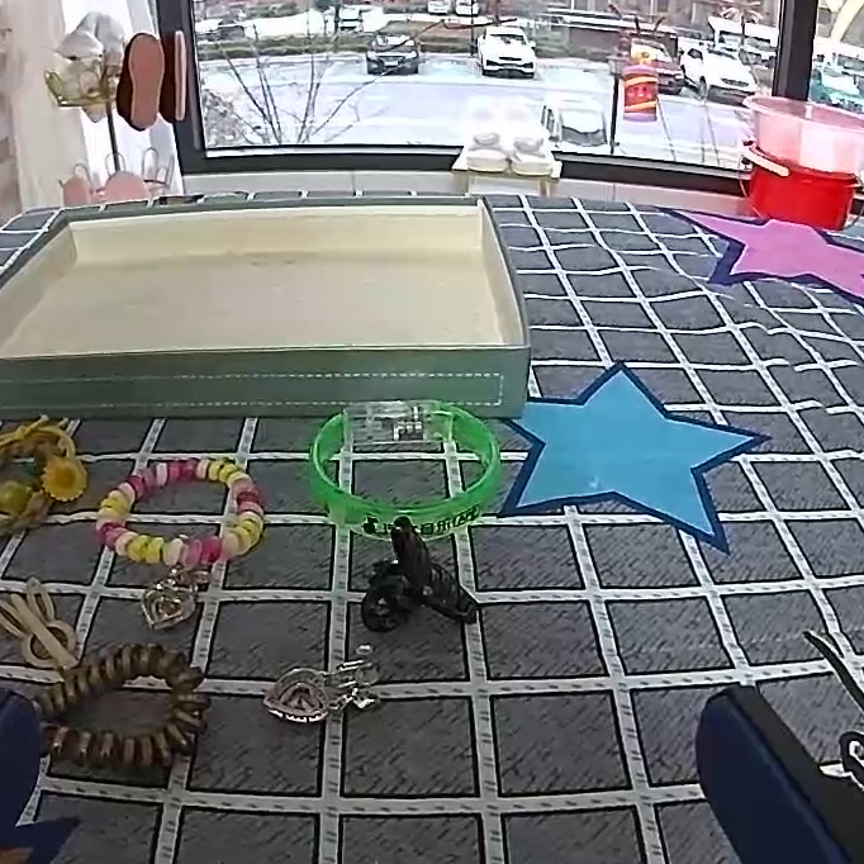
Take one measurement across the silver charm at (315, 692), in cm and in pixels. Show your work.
True span ≈ 3.3 cm
Endpoints: (267, 708), (376, 674)
Span in pixels = sqrt((376 - 267)^2 + (708 - 674)^2) = 114 px
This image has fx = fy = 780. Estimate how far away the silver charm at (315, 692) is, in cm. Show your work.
Distance = focal length * true span / span in pixels = 780 * 3.3 / 114 = 22.6 cm
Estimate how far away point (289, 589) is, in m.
0.26
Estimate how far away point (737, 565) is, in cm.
26.1
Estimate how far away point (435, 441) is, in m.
0.33
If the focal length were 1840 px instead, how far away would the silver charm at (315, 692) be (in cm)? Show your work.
Distance = focal length * true span / span in pixels = 1840 * 3.3 / 114 = 53.3 cm
